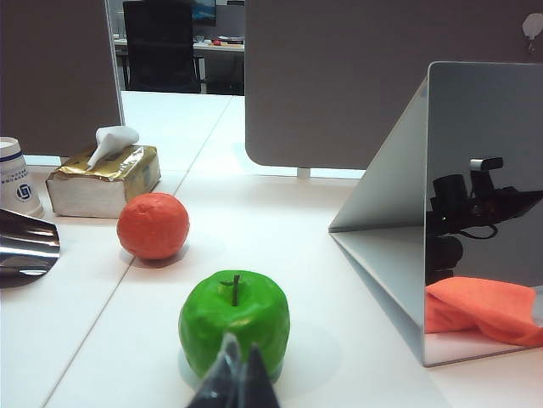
In a nearest-first ordering of the white paper cup and the green apple by distance from the camera, would placing the green apple first be correct or wrong?
=> correct
If a lamp at the camera lit two equally pale objects, which would get less light, the green apple or the white paper cup?
=> the white paper cup
A person stands in front of the camera, facing it. Which of their hands, left or right, is farther from the orange fruit @ column 153, row 224?
=> left
From the camera's view, would pushing the green apple on its right side make it slide toward the orange fruit @ column 153, row 224?
=> yes
Swinging the camera left or right: which one points it more at the white paper cup?
=> left
Is pulling the green apple to the left in the photo a way to move it away from the white paper cup?
=> no
